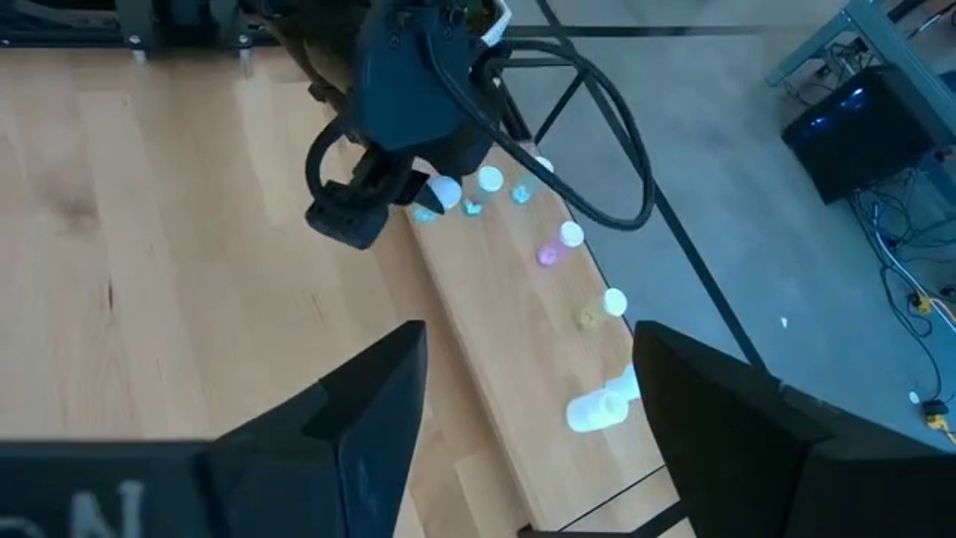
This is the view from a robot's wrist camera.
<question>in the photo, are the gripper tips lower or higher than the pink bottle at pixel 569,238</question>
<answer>lower</answer>
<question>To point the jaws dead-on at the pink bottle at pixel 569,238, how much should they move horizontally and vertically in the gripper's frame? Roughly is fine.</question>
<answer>right: 3 in / down: 4 in</answer>
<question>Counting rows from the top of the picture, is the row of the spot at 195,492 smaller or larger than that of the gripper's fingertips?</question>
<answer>larger</answer>
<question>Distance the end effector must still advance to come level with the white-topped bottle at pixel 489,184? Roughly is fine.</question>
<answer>15 in</answer>
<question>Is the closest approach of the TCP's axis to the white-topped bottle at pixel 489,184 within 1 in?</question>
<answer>no</answer>
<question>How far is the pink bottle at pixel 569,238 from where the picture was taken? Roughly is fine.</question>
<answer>20 in</answer>
